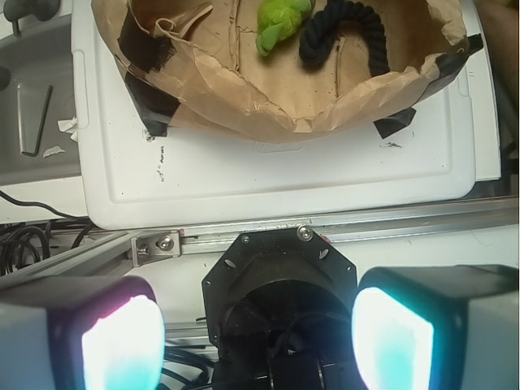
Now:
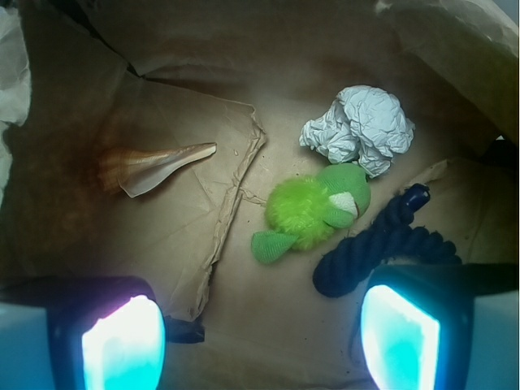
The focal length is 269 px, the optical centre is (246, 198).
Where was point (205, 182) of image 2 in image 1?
[212, 29]
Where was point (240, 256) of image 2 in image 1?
[251, 68]
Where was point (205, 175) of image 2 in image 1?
[211, 25]
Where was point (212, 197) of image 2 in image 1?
[220, 37]
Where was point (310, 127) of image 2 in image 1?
out of view
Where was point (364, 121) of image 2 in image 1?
out of view
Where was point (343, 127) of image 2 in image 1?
out of view
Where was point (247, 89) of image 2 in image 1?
out of view
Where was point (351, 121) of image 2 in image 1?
out of view
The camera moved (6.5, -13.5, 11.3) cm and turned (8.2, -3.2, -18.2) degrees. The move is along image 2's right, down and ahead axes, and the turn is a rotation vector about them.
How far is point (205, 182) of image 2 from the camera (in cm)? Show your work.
In image 1: (212, 29)
Lens distortion: too large to triangulate
Depth ≈ 20.5 cm
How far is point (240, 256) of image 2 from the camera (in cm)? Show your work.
In image 1: (251, 68)
Lens distortion: small
Without the rotation = (251, 68) rotated by (-8.2, 3.2, 18.2) degrees = (298, 121)
Disparity in y = 121 − 256 = -135 px
Pixels from centre = 121 − 198 = -77 px
Depth = (focal length × move down − pixels from centre × move ahead) / disparity = (269 × (-13.5) − (-77) × 11.3) / (-135) = (-3631.5 − (-870.1)) / (-135) = -2761.4 / (-135) = 20.5 cm
